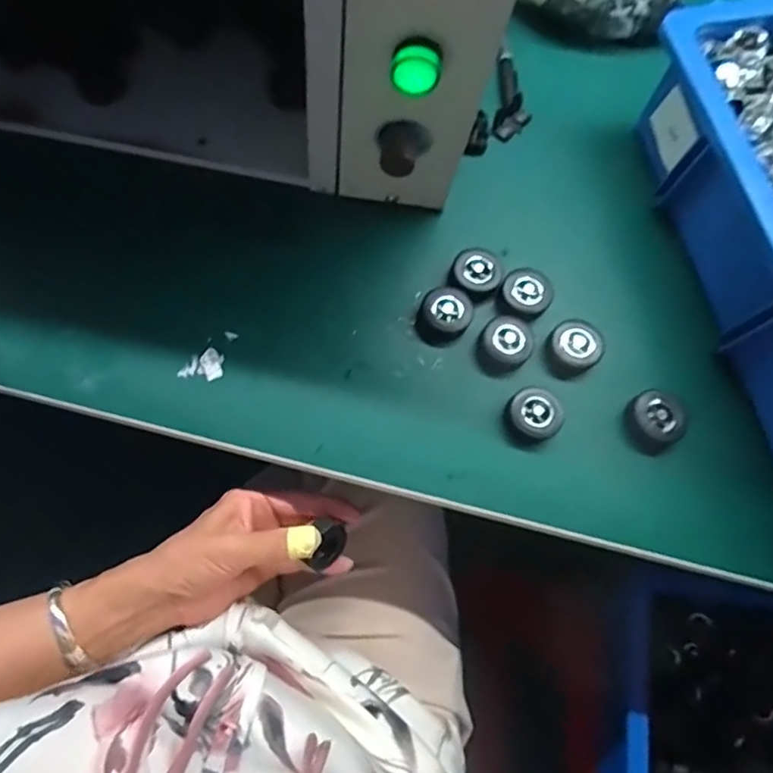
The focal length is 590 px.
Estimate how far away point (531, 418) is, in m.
0.402
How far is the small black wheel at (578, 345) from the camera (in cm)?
42.8
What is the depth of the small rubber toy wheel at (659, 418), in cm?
41.1
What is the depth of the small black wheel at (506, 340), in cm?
42.9
